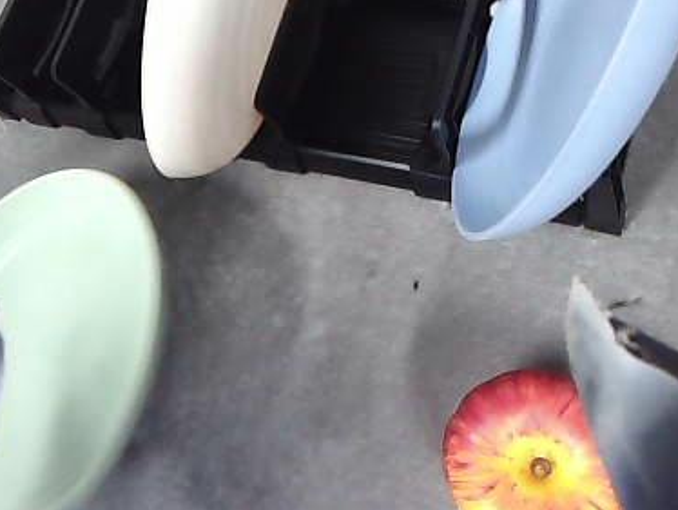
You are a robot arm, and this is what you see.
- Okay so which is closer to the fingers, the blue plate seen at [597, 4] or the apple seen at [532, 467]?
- the apple
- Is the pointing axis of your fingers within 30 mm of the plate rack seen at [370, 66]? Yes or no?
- no
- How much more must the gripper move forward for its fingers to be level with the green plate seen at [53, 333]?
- approx. 271 mm
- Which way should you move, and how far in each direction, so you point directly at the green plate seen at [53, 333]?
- 131 mm to the left, then 177 mm down
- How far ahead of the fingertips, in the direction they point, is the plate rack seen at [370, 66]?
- approx. 327 mm
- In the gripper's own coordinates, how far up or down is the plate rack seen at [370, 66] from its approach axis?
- 41 mm down
